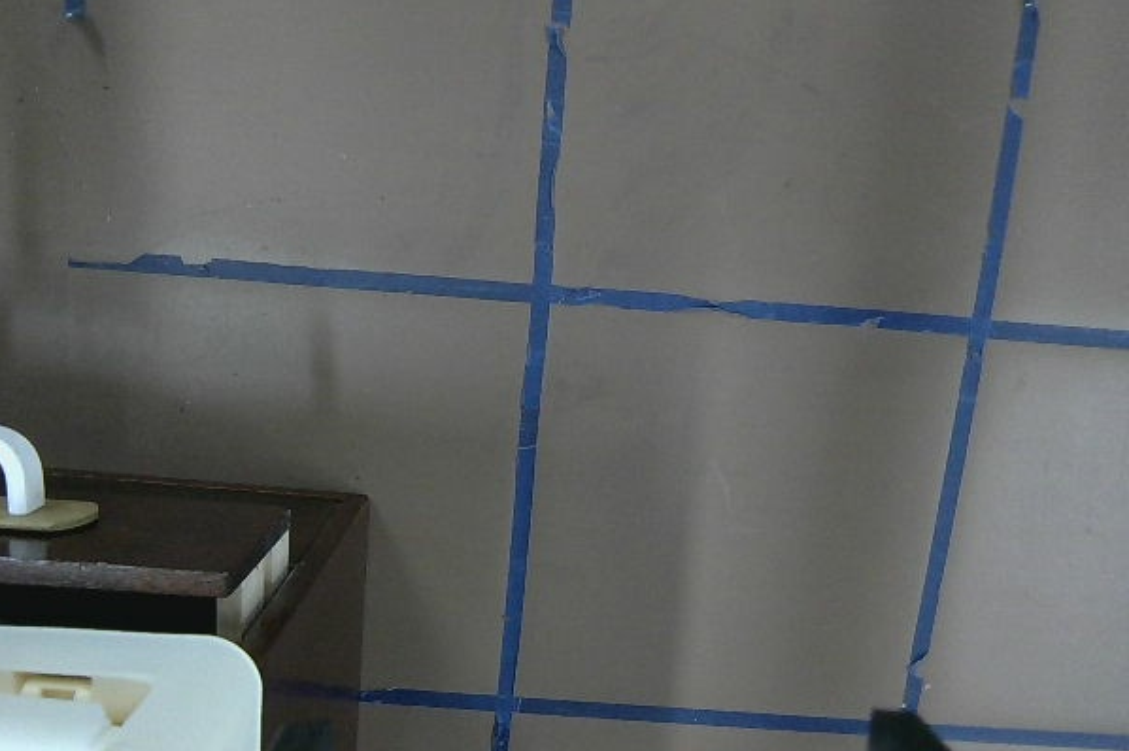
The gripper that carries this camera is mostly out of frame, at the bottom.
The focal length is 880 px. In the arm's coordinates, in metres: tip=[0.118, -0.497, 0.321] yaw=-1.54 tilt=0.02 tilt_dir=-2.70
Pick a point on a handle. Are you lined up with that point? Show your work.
Handle: pixel (6, 446)
Where the gripper would land: (546, 446)
Gap right in the picture ≈ -0.222 m
Gap up in the picture ≈ 0.025 m
Picture right, in the arm's axes = (cos(yaw), sin(yaw)) = (cos(-1.54), sin(-1.54)) = (0.031, -1.000)
Picture up, in the arm's axes = (-sin(yaw), cos(yaw)) = (1.000, 0.031)
Move = gap right * picture right + gap up * picture up = -0.222 * (0.031, -1.000) + 0.025 * (1.000, 0.031) = (0.018, 0.223) m
New position = tip + move = (0.118, -0.497) + (0.018, 0.223) = (0.136, -0.274) m
Distance to move = sqrt(0.018^2 + 0.223^2) = 0.224 m
Lined up (within 0.02 m)? 0.224 >= 0.02, so no
